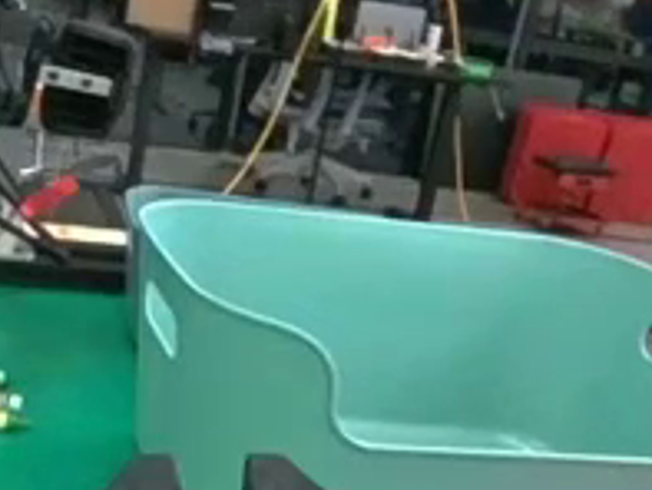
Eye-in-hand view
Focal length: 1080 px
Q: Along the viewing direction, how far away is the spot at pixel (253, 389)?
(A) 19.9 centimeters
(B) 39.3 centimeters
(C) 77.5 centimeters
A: B
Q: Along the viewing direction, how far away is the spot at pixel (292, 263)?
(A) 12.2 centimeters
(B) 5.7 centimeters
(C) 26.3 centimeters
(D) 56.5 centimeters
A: D
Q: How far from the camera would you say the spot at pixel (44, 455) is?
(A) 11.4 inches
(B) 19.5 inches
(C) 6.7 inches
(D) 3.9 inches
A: B
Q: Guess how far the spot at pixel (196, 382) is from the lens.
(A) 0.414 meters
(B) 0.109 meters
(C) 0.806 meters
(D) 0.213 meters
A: A
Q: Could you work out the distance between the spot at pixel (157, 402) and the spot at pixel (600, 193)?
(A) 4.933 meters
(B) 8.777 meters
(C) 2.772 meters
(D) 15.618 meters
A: A
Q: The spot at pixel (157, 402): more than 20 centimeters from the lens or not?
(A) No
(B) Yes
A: B
